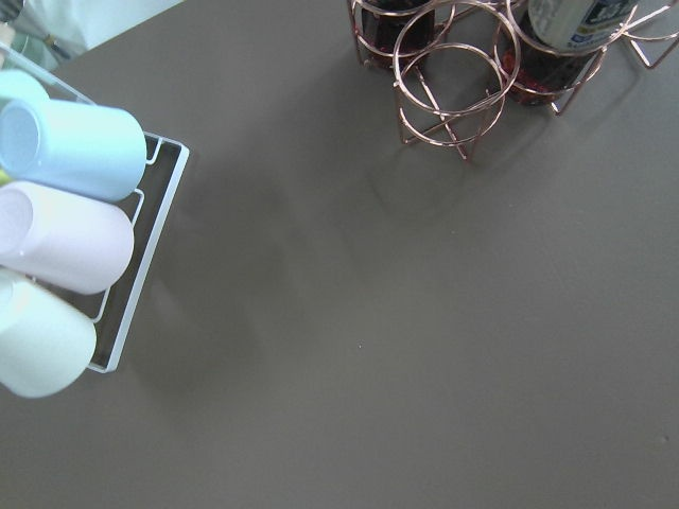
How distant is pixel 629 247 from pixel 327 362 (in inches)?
10.94

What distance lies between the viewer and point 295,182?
1.536 ft

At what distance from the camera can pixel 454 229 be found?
0.441 metres

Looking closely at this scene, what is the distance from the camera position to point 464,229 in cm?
44.0

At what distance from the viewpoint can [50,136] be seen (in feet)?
1.099

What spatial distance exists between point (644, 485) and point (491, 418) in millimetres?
128

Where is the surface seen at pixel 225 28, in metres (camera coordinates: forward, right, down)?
(0.500, -0.116, -0.232)

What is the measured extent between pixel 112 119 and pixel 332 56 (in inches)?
8.42

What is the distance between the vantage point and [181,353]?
46.2 cm

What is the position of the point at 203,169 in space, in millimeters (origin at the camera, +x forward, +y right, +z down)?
(484, -134, -87)

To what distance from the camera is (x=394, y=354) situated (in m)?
0.434

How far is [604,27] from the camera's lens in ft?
1.001

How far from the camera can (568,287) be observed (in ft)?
1.381

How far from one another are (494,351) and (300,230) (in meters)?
0.203

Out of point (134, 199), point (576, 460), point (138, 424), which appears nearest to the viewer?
point (576, 460)

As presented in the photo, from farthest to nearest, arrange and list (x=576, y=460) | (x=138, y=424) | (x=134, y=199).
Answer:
(x=134, y=199)
(x=138, y=424)
(x=576, y=460)

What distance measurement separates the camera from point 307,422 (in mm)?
438

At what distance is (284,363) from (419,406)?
12.5 cm

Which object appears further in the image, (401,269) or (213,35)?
(213,35)

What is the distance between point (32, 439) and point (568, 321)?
0.507m

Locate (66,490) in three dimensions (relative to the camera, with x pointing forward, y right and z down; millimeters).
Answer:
(462, -258, 220)
